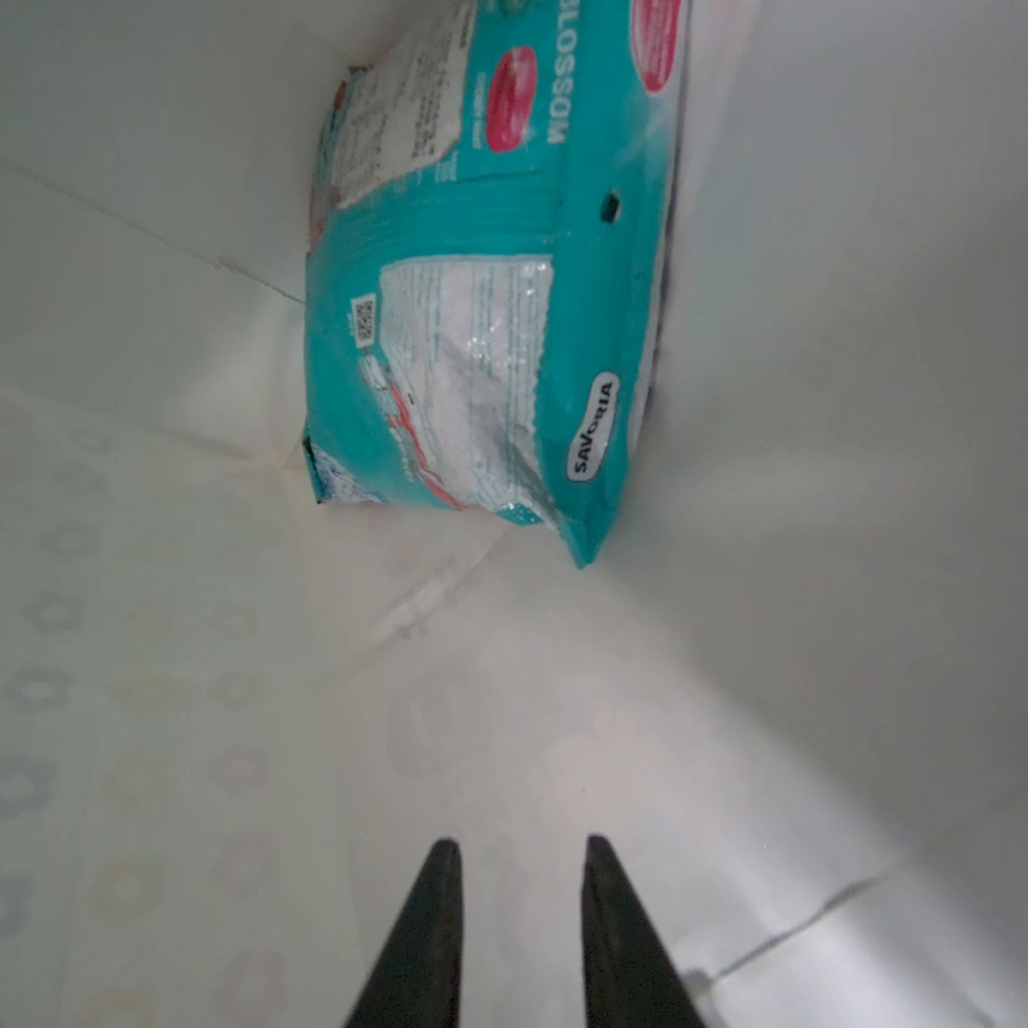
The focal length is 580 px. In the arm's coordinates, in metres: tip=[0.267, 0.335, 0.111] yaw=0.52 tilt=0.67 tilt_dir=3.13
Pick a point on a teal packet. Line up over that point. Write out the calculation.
Teal packet: at (478, 294)
Spot straight below the gripper: (677, 685)
Error right in the image ≈ -0.039 m
Error up in the image ≈ 0.097 m
Image right, in the arm's axes = (cos(yaw), sin(yaw)) = (cos(0.52), sin(0.52)) = (0.868, 0.497)
Image up, in the arm's axes = (-sin(yaw), cos(yaw)) = (-0.497, 0.868)
Move = error right × image right + error up × image up = -0.039 × (0.868, 0.497) + 0.097 × (-0.497, 0.868) = (-0.082, 0.065) m
Target = tip + move = (0.267, 0.335) + (-0.082, 0.065) = (0.185, 0.400) m
Distance to move = √((-0.082)² + 0.065²) = 0.105 m
Lined up already (within 0.02 m)? 0.105 ≥ 0.02, so no
